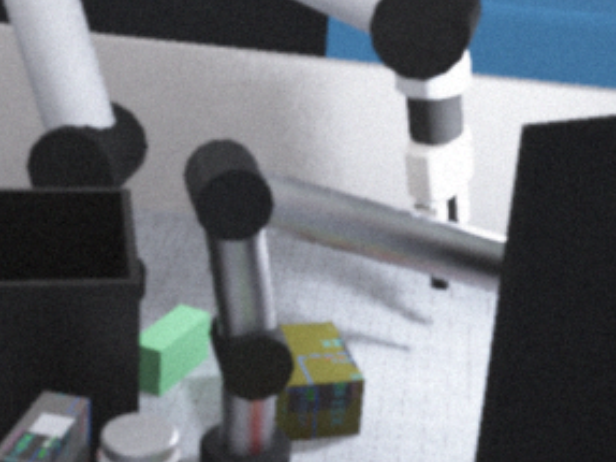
**The block located at (172,349) is how far from the camera? Reply in plain English.**
I'd say 1.30 m.

**From the camera, how far is the spot at pixel (552,220)? Reply in plain English.**
The camera is 0.87 m from the spot at pixel (552,220).

**Distance from the spot at pixel (157,95) to the block located at (172,349)? Reply in plain English.**
Around 0.47 m.

